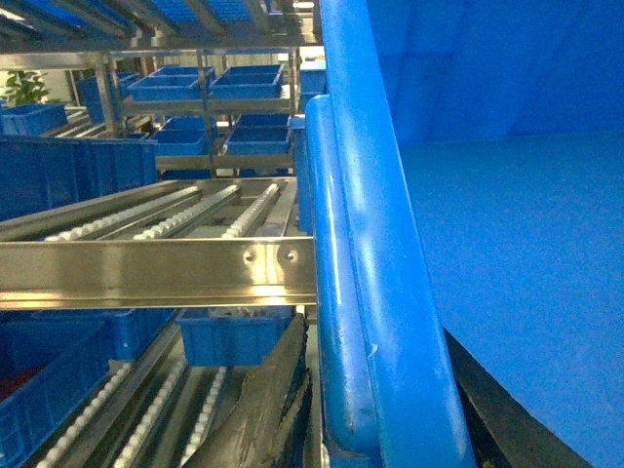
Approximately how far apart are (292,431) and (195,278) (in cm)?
51.2

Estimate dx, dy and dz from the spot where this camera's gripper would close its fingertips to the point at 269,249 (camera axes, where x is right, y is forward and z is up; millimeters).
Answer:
(-79, 442, 14)

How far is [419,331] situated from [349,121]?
0.060 metres

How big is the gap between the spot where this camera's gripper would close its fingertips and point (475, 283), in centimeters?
17.6

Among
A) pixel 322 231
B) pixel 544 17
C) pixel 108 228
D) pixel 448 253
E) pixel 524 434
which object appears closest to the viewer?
pixel 524 434

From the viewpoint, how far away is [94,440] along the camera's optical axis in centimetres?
101.9

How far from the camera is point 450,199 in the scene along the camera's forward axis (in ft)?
0.913

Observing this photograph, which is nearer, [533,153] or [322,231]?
[322,231]

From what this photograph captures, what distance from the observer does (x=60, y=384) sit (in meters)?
0.961

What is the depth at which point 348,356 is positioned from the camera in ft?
0.255

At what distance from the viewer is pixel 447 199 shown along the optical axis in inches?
10.96

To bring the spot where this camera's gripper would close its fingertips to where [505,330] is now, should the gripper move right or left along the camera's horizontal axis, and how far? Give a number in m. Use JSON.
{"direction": "right", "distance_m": 0.102}

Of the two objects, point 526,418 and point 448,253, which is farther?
point 448,253

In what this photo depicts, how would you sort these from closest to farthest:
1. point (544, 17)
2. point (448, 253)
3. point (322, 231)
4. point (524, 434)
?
point (524, 434) → point (322, 231) → point (544, 17) → point (448, 253)

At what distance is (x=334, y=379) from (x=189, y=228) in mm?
916

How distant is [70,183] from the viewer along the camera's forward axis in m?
0.959

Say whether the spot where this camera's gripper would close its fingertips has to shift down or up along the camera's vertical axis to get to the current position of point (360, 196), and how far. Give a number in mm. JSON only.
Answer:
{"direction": "up", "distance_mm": 34}

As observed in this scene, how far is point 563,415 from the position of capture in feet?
0.684

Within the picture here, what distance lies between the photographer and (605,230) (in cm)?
27.1

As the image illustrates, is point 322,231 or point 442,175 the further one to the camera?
point 442,175

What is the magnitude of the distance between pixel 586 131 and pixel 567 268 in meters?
0.125

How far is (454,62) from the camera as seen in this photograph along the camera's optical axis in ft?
0.752

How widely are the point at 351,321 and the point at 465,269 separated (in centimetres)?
19.4

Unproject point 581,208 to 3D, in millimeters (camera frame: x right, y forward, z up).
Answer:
(185, 279, 25)

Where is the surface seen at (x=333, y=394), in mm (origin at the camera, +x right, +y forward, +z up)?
(2, 75, -29)

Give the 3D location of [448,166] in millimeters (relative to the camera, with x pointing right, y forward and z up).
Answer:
(94, 290, 57)

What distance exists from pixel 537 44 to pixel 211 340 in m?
1.101
